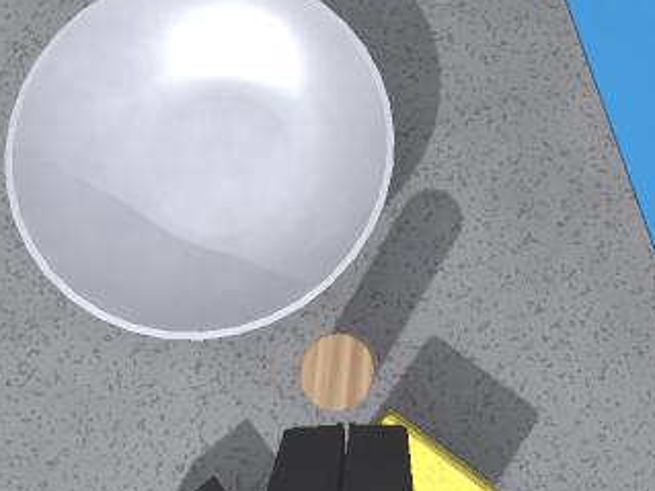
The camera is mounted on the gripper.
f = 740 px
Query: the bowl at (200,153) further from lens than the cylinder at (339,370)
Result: Yes.
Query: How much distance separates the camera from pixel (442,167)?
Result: Estimated at 14.3 inches.
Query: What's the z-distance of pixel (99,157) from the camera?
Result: Its depth is about 14.4 inches.
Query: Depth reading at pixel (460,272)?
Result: It's roughly 14.1 inches from the lens.
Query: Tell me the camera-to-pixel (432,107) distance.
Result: Depth: 14.5 inches.
